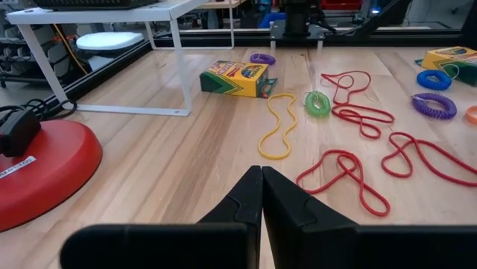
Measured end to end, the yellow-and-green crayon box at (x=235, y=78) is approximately 127 mm.
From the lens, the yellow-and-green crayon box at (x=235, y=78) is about 371 mm away.
